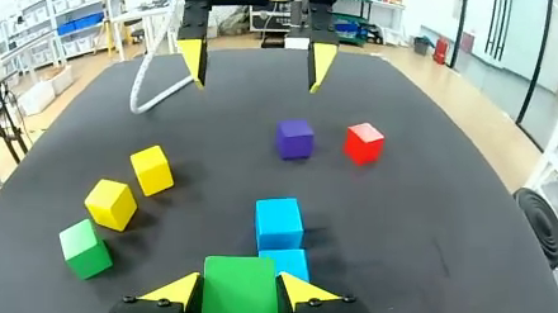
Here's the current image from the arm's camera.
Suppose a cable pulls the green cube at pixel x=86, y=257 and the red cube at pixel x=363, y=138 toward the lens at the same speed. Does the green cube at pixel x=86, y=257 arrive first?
yes
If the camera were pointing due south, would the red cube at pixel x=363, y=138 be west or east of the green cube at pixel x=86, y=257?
west
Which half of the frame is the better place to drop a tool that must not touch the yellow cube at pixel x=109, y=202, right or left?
right
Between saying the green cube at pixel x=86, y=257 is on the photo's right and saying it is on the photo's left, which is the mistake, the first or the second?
the first
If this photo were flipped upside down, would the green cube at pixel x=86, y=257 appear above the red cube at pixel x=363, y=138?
yes
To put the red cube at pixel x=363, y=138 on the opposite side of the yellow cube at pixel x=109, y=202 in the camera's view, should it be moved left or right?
left
